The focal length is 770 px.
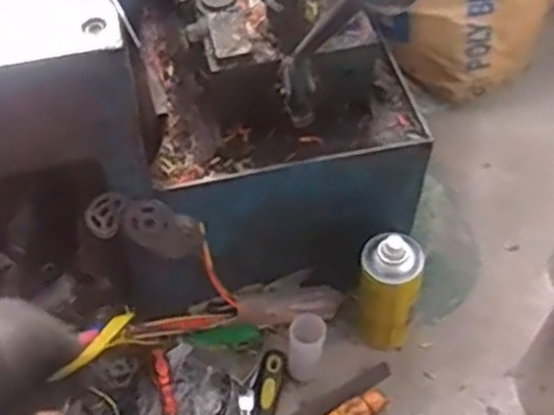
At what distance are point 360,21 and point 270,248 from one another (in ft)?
0.89

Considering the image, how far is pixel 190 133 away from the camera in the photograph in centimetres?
78.4

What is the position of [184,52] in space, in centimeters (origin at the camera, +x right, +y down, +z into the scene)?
(-10.1, -16.7, 83.3)

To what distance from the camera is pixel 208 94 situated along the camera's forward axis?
779mm

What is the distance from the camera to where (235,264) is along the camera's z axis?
2.898 ft

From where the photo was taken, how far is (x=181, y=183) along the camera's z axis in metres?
0.75

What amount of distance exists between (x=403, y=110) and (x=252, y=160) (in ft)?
0.55

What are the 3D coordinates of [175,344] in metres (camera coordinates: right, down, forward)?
(-0.120, 0.162, 0.892)

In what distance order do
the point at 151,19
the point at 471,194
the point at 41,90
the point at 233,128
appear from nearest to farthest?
1. the point at 41,90
2. the point at 233,128
3. the point at 151,19
4. the point at 471,194

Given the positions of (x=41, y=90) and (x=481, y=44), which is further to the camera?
(x=481, y=44)

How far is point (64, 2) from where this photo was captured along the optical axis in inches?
24.95

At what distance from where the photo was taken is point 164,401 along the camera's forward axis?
0.82 metres

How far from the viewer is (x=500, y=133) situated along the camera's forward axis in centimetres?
111.9

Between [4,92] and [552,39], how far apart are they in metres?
0.92

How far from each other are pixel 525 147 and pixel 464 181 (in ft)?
0.34

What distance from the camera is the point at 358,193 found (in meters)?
0.83

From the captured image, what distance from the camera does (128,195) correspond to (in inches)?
28.86

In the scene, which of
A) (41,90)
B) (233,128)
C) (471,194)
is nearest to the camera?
(41,90)

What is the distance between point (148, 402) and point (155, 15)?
44.3cm

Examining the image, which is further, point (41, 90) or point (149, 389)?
point (149, 389)

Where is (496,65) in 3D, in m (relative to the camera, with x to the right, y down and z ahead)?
(0.304, -0.198, 1.125)

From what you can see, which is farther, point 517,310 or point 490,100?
point 490,100

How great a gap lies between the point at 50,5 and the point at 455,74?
660mm
